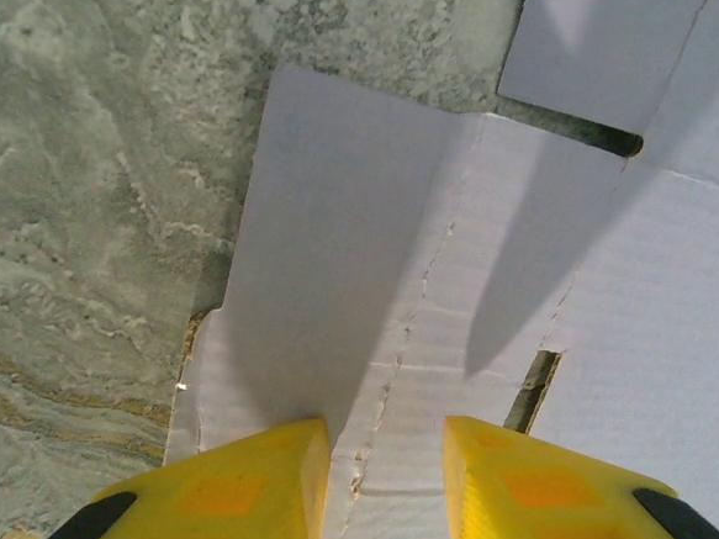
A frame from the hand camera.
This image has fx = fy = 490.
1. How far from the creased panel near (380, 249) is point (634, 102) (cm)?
I'd say 5.7 cm.
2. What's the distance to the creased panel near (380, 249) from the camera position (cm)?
Approximately 8.4 cm.
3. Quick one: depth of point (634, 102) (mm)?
About 90 mm.
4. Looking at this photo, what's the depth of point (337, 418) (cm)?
Approximately 9.4 cm.
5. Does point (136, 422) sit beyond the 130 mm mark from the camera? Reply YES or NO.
NO.
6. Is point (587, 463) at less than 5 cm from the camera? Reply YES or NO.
NO.
